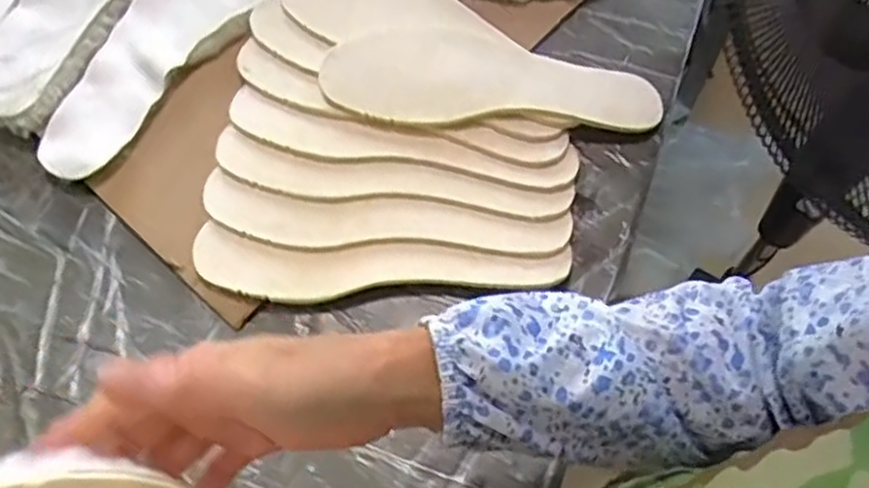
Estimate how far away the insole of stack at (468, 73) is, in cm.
61.1
